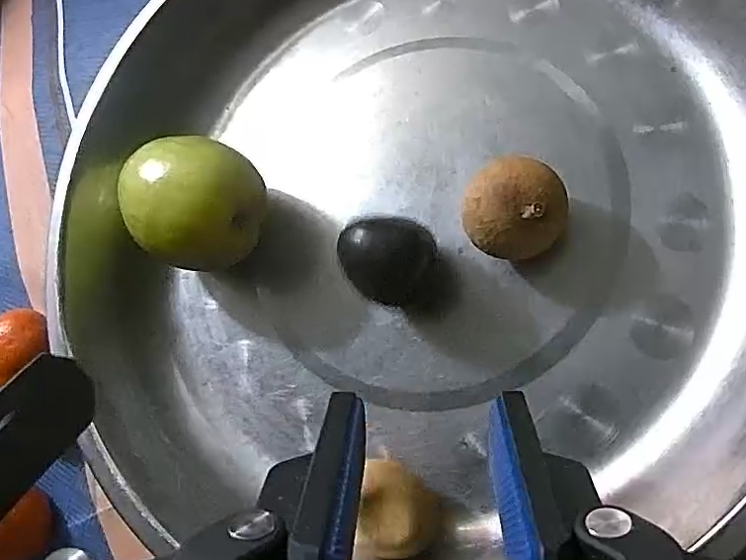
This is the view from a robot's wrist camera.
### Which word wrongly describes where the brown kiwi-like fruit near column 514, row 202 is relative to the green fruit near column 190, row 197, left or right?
left

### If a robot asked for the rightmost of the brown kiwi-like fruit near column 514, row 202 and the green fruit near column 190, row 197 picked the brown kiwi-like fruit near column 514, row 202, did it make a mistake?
no

